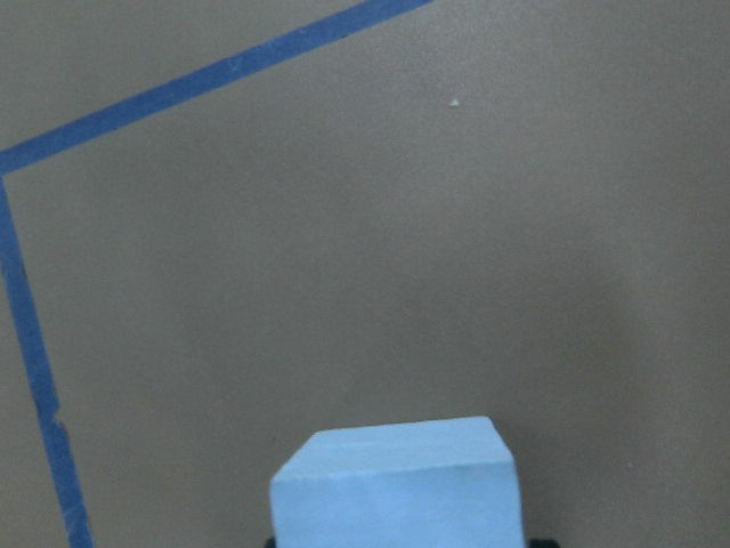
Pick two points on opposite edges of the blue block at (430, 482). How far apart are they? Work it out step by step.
Actual size ~ 5.7 cm
Endpoints: (272, 482), (517, 482)
Size in the image = 517 - 272 = 245 px
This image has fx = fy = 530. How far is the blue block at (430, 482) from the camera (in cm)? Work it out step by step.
Depth = focal length * actual size / size in the image = 530 * 5.7 / 245 = 12.3 cm
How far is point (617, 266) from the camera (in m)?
0.18
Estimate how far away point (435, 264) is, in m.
0.18
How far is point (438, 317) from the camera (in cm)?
18.3
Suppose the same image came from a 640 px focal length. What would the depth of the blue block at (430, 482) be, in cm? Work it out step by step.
Depth = focal length * actual size / size in the image = 640 * 5.7 / 245 = 14.9 cm
